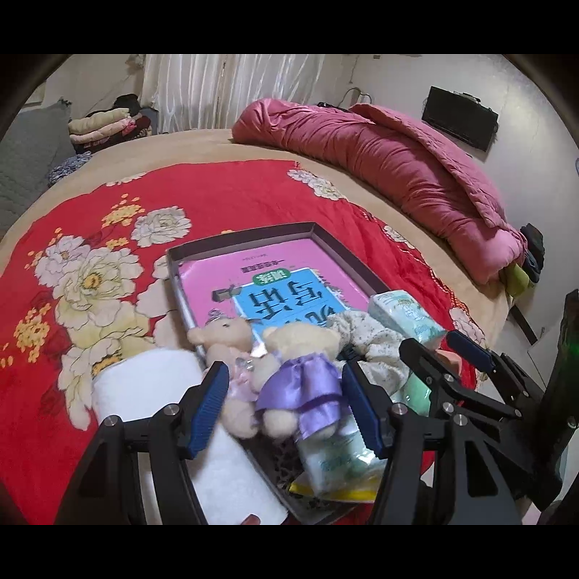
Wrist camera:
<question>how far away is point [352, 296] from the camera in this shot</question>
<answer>0.278 meters.</answer>
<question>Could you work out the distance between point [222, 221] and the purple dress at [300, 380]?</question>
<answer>0.322 meters.</answer>
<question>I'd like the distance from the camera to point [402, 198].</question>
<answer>0.560 meters.</answer>
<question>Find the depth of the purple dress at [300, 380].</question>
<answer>0.116 meters.</answer>
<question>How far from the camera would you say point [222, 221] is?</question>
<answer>0.350 meters.</answer>
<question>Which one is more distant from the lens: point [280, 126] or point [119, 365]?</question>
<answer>Point [280, 126].</answer>
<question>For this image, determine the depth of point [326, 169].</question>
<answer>0.702 meters.</answer>
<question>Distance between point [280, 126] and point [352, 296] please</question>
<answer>0.908 meters.</answer>
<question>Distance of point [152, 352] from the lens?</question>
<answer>0.116 meters.</answer>
